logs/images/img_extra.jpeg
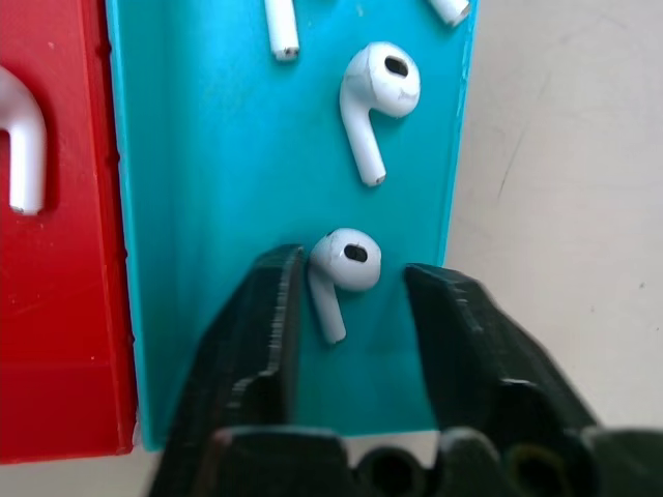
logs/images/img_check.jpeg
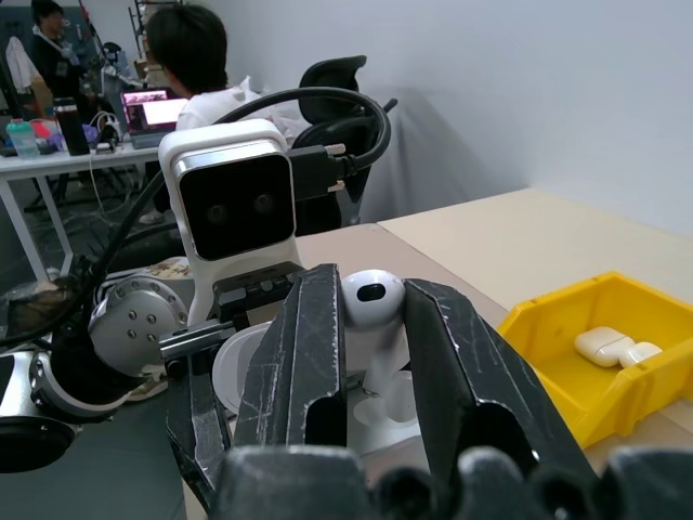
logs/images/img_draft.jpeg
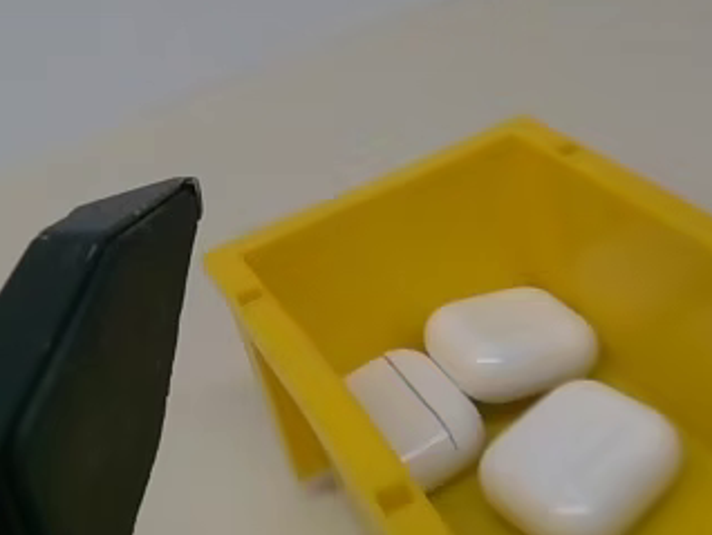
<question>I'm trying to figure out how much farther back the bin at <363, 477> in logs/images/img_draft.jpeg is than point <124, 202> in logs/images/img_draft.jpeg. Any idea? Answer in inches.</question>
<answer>~3.3 in.</answer>
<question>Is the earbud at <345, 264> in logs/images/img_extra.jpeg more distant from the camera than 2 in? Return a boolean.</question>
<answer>True</answer>
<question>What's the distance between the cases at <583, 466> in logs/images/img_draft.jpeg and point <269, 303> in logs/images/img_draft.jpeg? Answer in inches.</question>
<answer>~3.5 in.</answer>
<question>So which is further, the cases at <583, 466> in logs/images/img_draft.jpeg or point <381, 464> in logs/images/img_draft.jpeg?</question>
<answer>The cases at <583, 466> in logs/images/img_draft.jpeg.</answer>
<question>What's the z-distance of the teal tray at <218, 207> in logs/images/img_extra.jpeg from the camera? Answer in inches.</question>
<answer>~3.9 in.</answer>
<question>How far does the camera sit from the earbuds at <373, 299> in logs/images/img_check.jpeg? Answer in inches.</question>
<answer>~3.7 in.</answer>
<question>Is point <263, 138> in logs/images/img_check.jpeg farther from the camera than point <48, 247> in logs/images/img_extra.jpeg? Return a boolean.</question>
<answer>True</answer>
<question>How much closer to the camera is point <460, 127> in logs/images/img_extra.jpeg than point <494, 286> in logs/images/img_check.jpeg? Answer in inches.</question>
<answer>17.8 in.</answer>
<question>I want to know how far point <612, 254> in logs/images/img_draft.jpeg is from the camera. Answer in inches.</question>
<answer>~9.8 in.</answer>
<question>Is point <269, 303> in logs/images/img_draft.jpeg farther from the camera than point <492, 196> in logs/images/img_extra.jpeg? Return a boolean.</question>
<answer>True</answer>
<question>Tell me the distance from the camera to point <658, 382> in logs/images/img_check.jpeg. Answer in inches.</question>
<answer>~12.4 in.</answer>
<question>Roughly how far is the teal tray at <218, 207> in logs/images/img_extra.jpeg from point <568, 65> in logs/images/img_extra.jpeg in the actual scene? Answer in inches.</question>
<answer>~4.1 in.</answer>
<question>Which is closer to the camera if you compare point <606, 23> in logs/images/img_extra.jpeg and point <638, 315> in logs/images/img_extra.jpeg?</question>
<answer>Point <606, 23> in logs/images/img_extra.jpeg.</answer>
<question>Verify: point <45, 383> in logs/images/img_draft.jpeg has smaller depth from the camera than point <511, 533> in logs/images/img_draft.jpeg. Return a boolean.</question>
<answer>True</answer>
